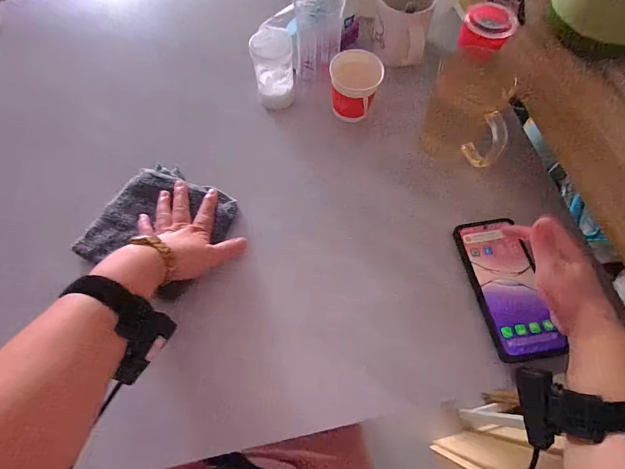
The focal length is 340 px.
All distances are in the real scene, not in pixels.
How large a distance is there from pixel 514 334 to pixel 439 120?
28.6 centimetres

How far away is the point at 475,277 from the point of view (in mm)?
403

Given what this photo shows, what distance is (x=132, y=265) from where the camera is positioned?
0.30 meters

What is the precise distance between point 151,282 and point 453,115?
1.386 feet

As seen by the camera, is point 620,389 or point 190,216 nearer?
point 620,389

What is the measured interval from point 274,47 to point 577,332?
1.510ft

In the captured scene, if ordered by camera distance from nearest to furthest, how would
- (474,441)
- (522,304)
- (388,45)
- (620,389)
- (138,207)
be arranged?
(620,389), (522,304), (138,207), (388,45), (474,441)

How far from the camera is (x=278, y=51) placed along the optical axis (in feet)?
1.46

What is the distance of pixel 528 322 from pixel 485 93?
287 millimetres

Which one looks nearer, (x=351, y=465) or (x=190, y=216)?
(x=190, y=216)

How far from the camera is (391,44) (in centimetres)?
51.5

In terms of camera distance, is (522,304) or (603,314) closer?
(603,314)

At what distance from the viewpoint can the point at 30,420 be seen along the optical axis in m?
0.21

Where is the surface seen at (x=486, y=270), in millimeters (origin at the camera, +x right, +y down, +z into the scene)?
(205, 42, 405)

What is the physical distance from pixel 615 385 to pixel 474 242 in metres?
0.18

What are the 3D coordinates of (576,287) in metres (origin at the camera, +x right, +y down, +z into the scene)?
(0.247, 0.050, 0.323)

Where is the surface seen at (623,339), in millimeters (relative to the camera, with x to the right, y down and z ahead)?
(268, 90, 297)

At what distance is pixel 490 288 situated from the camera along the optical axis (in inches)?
15.61

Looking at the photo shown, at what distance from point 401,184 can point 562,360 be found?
0.907 feet

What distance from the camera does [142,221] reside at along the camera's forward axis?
42.0cm

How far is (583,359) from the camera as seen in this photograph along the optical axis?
1.032 ft

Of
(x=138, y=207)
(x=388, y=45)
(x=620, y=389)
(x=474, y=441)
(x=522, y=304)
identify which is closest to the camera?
(x=620, y=389)

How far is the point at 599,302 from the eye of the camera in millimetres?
313
